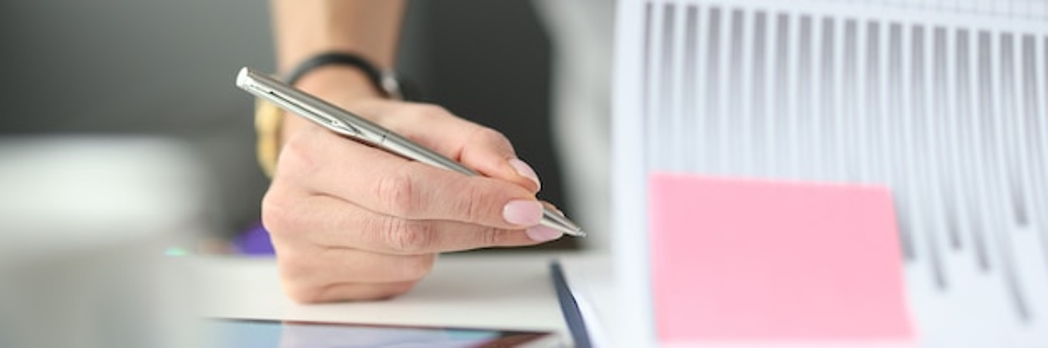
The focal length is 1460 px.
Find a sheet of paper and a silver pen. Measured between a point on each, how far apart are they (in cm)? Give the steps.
Sheet of paper: at (774, 261), depth ≈ 45.4 cm
Silver pen: at (367, 131), depth ≈ 47.0 cm
Difference across the image ≈ 13.5 cm
Depth difference = 47.0 − 45.4 = 1.6 cm
Straight-line distance = √(difference across the image² + depth difference²) = √(13.5² + 1.6²) = 13.6 cm
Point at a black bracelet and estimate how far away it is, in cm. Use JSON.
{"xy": [352, 61], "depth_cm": 61.2}
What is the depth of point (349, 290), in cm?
52.1
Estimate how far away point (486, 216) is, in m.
0.463
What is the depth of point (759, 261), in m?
0.454
